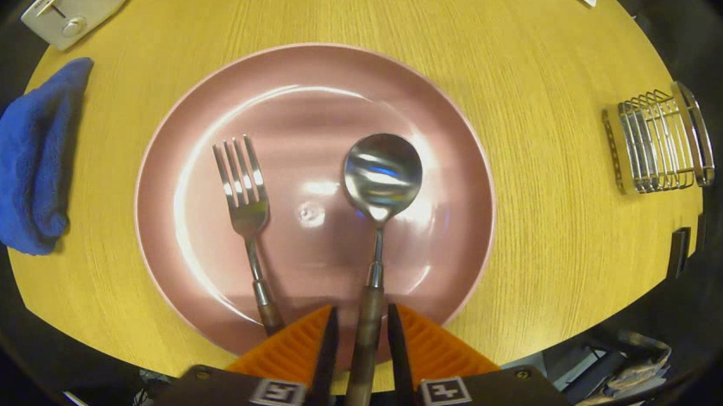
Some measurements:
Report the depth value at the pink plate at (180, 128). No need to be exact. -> 134 mm
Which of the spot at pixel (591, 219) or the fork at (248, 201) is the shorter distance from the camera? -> the fork at (248, 201)
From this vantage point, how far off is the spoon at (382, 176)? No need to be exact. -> 152 mm
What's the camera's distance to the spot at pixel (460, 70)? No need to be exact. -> 175 mm
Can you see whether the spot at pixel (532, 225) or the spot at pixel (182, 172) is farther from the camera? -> the spot at pixel (532, 225)
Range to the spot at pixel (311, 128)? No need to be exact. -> 156 mm
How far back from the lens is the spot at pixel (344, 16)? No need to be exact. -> 169 mm
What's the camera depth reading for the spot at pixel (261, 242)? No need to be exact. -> 152 mm
